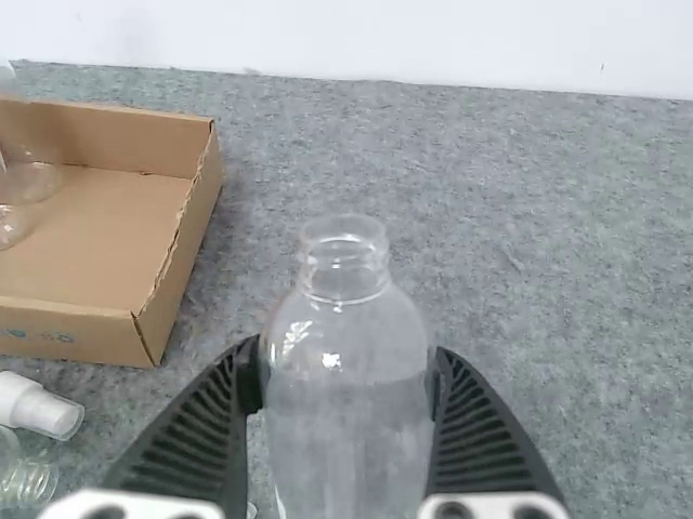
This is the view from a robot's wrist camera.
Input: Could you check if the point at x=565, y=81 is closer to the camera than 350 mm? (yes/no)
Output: no
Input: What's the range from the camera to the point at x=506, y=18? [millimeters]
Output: The camera is 469 mm from the point at x=506, y=18.
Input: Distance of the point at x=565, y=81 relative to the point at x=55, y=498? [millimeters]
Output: It comes to 536 mm.
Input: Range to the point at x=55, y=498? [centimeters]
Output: Maybe 21.8 cm.
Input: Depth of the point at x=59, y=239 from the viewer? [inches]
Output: About 12.8 in.
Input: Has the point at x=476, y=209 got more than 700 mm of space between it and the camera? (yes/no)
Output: no
